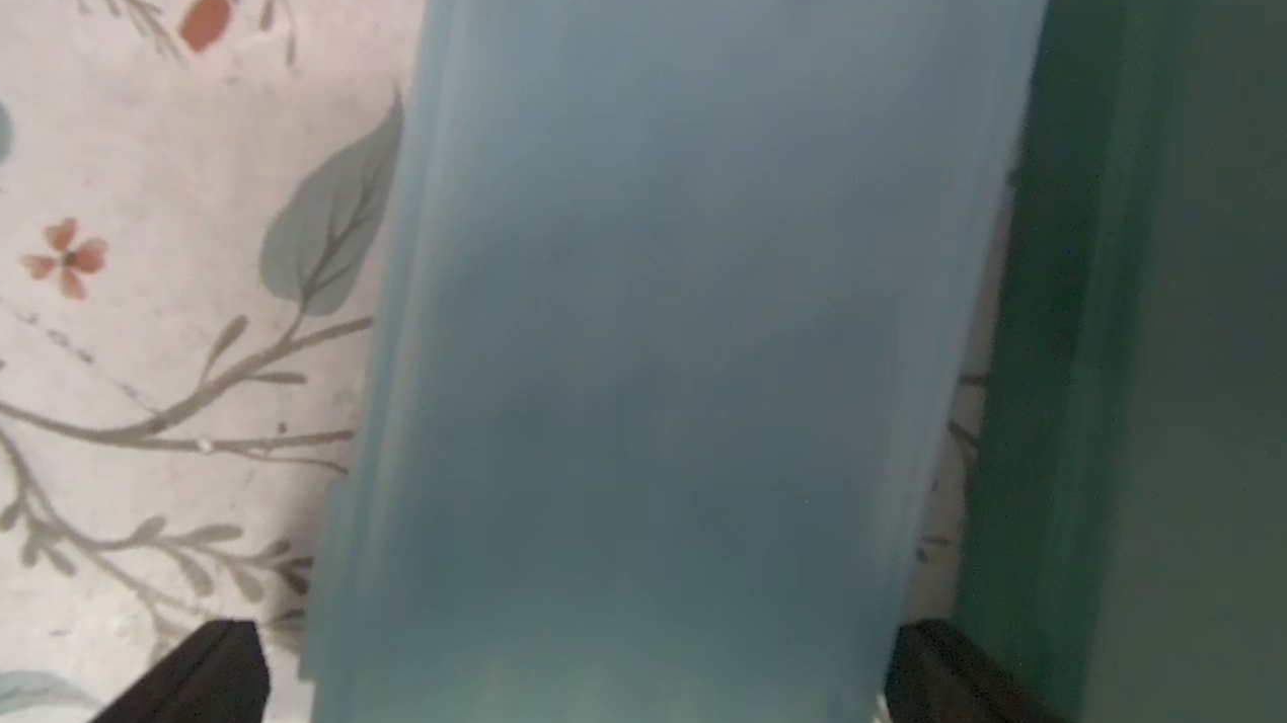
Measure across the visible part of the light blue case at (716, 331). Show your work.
Physical span ≈ 8.6 cm
Edges: (389, 270), (953, 376)
Span in pixels = √((953 - 389)² + (376 - 270)²) = 574 px
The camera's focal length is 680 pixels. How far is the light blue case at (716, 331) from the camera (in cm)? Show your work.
Depth = focal length · physical span / span in pixels = 680 · 8.6 / 574 = 10.2 cm
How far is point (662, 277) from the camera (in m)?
0.100
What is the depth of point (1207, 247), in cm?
8.2
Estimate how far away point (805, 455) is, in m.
0.103
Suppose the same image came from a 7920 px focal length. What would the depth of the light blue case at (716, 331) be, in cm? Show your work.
Depth = focal length · physical span / span in pixels = 7920 · 8.6 / 574 = 118.7 cm
